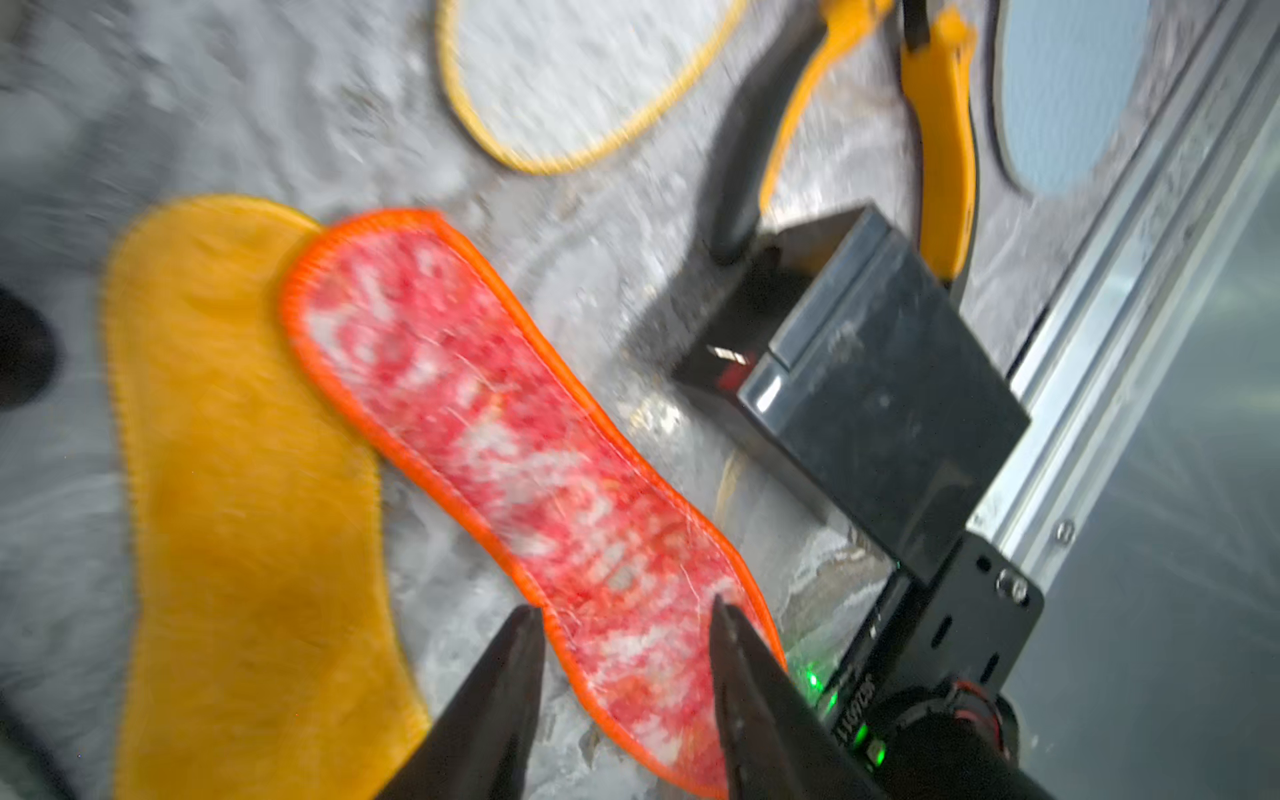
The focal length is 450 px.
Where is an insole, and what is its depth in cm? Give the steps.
Location: (415, 337)
Edge pixels: (484, 546), (620, 433)
Span in pixels = √((620 − 484)² + (546 − 433)²) = 177 px
Actual span ≈ 5.6 cm
Depth = focal length × actual span / span in pixels = 450 × 5.6 / 177 = 14.2 cm
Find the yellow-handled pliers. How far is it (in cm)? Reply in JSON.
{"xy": [757, 168], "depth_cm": 14.6}
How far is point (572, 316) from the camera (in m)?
0.151
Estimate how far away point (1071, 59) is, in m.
0.198
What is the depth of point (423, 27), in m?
0.129
